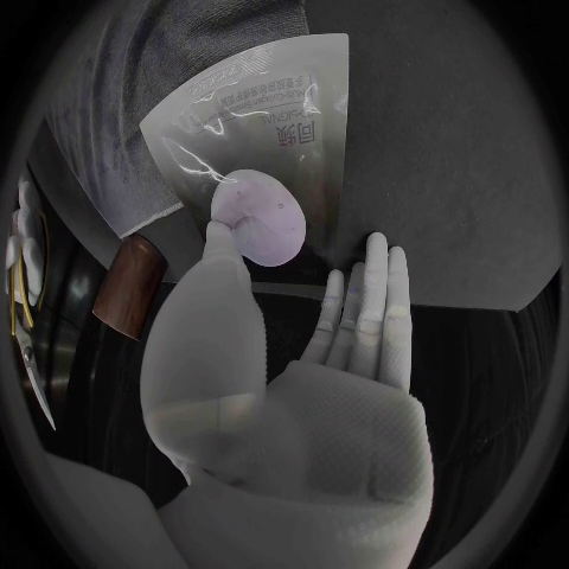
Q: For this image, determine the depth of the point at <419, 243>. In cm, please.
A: 11.3 centimetres
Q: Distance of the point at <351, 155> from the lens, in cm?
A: 7.9 centimetres
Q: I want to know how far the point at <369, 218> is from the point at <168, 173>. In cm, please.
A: 16.5 centimetres
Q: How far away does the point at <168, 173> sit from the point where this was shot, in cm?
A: 9.9 centimetres
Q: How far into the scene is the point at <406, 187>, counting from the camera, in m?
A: 0.083 metres
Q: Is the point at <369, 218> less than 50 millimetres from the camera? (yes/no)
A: No
